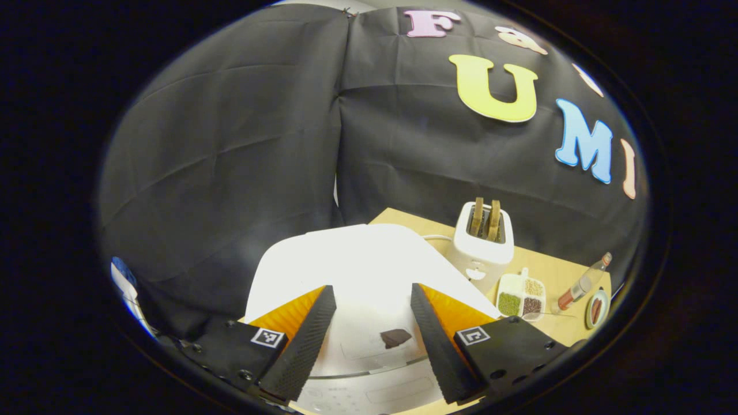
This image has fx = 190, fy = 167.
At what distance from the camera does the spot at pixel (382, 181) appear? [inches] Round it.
30 inches

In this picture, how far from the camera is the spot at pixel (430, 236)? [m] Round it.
0.59 meters

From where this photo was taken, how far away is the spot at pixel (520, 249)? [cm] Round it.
50 centimeters

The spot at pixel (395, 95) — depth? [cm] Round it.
57 centimeters

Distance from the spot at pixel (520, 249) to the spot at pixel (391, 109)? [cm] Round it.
78 centimeters

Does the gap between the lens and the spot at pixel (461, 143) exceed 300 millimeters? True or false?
true

